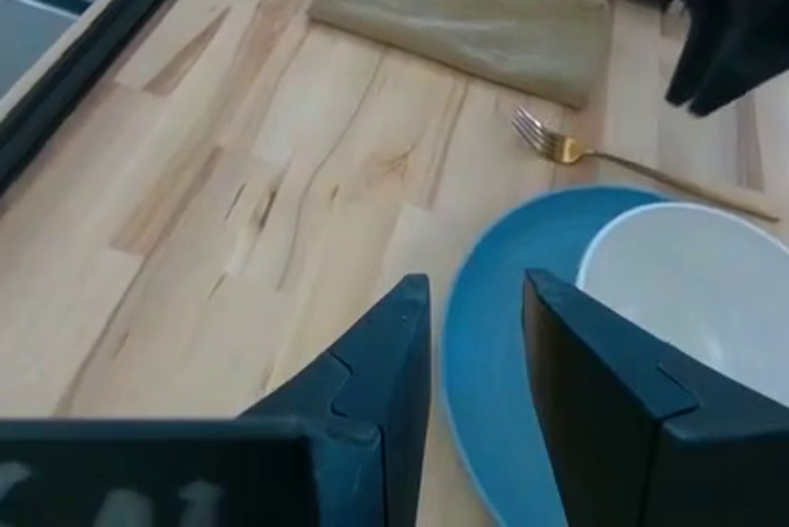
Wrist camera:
### Gripper yanks the handle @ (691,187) sideways, camera view: which way does it go, right or left?
Left

### Which side of the handle is its far side from the gripper, right or left, as the camera sees it?
Right

